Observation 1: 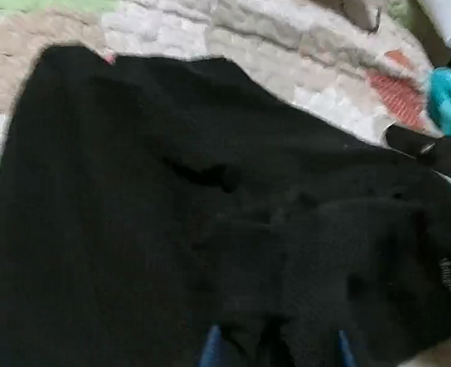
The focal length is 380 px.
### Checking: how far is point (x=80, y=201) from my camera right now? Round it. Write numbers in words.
Sixteen centimetres

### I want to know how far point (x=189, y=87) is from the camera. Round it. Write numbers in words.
Twenty-three centimetres

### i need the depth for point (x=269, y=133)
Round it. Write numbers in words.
Twenty-four centimetres

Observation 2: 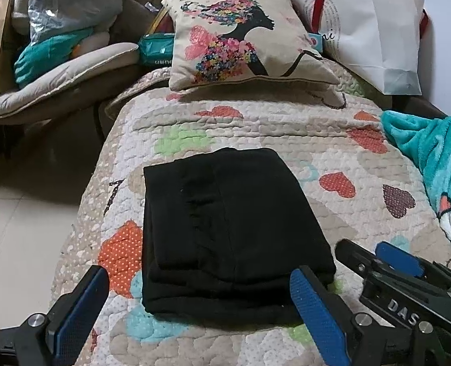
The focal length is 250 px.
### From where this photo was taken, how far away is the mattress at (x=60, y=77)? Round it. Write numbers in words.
Forty-six centimetres

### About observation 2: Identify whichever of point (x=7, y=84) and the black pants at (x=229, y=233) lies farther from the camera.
Point (x=7, y=84)

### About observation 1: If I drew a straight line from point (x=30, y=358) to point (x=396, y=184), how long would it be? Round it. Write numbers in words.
Twenty-four centimetres

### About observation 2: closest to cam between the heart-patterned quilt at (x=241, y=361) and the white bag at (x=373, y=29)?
The heart-patterned quilt

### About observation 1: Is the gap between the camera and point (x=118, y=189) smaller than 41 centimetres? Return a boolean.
True

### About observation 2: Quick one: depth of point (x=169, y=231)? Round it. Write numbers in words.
Twenty-one centimetres

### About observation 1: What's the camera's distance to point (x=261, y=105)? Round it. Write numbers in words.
Twenty-five centimetres

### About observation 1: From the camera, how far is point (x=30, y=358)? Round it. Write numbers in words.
Twelve centimetres

